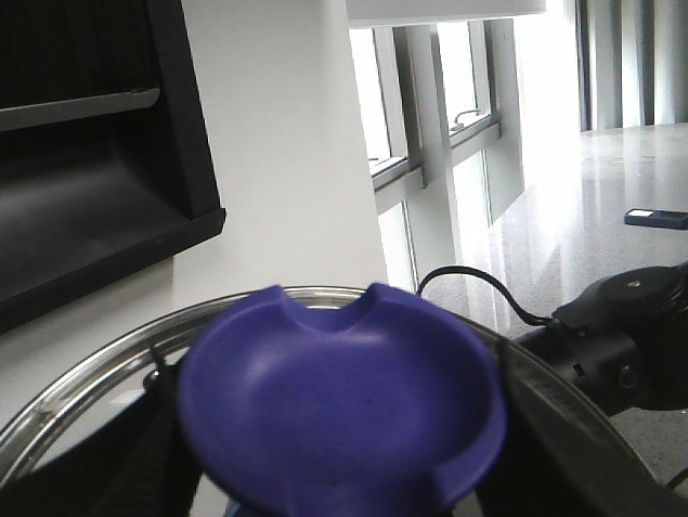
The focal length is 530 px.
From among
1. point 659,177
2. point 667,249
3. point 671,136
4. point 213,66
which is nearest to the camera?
point 213,66

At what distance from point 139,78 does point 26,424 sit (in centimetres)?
31.1

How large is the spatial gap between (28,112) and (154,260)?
0.140 meters

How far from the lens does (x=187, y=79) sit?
41.3cm

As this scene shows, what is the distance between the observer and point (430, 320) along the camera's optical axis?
0.329ft

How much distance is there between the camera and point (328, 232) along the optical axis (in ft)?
2.367

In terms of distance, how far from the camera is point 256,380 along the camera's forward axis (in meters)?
0.095

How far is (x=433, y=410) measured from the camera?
91 millimetres

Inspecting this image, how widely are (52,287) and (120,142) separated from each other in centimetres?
13.8

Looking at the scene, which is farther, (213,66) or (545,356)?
(213,66)

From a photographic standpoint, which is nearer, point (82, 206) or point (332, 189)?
point (82, 206)

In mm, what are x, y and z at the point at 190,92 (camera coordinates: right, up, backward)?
(-122, 131, -416)

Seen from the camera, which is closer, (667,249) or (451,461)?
(451,461)

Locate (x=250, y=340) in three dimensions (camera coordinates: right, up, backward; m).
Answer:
(-0.017, -0.015, -0.099)

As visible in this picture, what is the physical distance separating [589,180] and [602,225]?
451mm

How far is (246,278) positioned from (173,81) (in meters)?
0.252

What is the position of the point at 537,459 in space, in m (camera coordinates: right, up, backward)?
(0.027, -0.028, -0.077)

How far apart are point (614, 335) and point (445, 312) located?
8.91 inches

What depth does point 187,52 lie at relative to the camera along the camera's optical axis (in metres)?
0.409

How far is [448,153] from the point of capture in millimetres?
1759

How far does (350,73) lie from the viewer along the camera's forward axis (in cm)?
73.1

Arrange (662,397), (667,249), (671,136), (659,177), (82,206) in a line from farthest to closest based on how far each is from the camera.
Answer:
(671,136) → (659,177) → (667,249) → (82,206) → (662,397)

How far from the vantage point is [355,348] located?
3.94 inches
